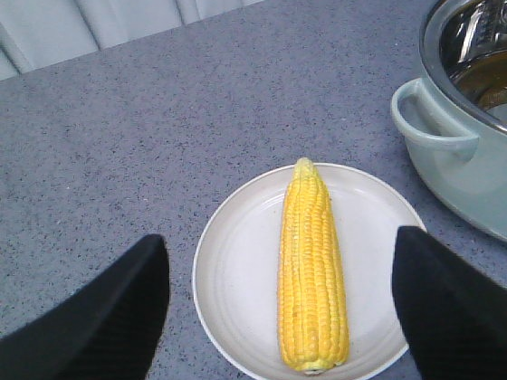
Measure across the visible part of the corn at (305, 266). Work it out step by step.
True size ≈ 4.8 cm
Endpoints: (279, 266), (340, 266)
Size in pixels = 340 − 279 = 61 px
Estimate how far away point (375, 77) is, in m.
0.55
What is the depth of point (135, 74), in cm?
62.2
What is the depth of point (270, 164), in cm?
47.8
